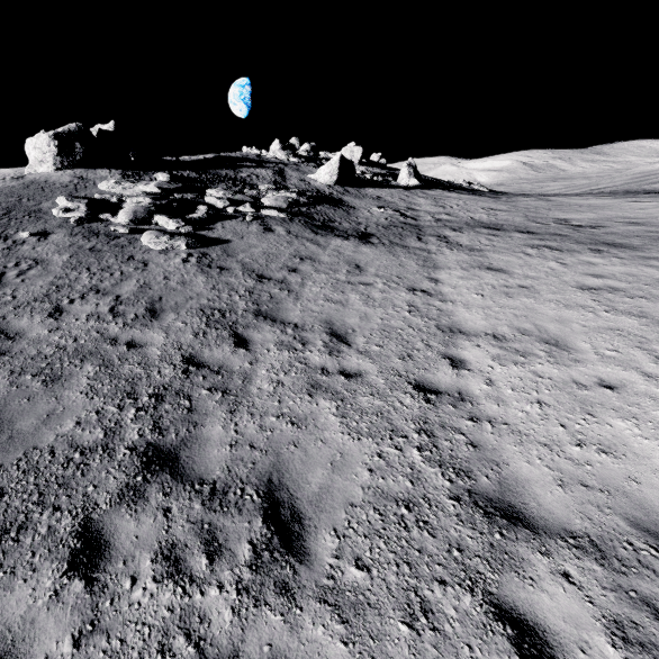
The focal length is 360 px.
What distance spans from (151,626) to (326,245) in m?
11.5

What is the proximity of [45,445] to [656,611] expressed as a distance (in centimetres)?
683

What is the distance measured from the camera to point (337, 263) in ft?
37.4

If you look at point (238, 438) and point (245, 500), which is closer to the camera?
point (245, 500)

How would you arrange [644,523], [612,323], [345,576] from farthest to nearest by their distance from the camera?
[612,323]
[644,523]
[345,576]

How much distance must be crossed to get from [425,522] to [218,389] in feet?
12.1

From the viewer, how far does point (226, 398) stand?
5.81m

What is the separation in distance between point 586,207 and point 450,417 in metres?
20.6

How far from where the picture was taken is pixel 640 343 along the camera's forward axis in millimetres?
6490

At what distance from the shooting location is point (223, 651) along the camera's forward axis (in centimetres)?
302

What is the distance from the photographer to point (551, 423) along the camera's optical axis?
5.14 meters

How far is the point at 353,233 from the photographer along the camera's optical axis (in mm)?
14705

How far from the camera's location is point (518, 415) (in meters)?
5.34

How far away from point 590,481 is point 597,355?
2896 mm

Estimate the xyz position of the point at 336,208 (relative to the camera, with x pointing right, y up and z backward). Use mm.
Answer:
(382, 6358, -18699)

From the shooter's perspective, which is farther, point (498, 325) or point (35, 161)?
point (35, 161)

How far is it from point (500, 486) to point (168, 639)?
146 inches

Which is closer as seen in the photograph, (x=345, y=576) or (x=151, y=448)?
(x=345, y=576)

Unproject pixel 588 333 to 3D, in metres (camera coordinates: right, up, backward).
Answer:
(5.02, -0.07, -6.96)

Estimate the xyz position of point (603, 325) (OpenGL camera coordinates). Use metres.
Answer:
(5.47, 0.09, -7.17)

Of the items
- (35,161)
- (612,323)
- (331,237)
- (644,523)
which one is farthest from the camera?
(35,161)

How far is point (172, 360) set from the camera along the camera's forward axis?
6598mm

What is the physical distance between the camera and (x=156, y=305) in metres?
8.31
